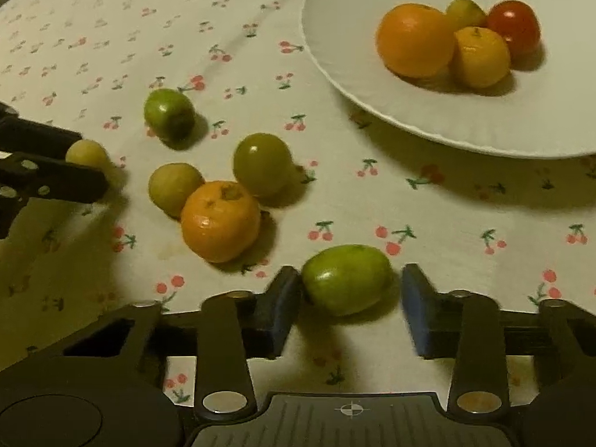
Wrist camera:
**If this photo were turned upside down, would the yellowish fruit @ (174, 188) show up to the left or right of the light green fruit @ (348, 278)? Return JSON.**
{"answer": "right"}

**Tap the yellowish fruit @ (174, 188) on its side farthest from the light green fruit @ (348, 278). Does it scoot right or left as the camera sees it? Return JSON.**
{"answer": "right"}

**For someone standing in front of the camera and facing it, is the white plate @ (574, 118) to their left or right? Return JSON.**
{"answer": "left"}

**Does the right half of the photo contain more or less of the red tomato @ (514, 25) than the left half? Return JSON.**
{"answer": "more"}

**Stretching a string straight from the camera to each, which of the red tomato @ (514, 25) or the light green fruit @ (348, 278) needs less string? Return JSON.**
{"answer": "the light green fruit"}

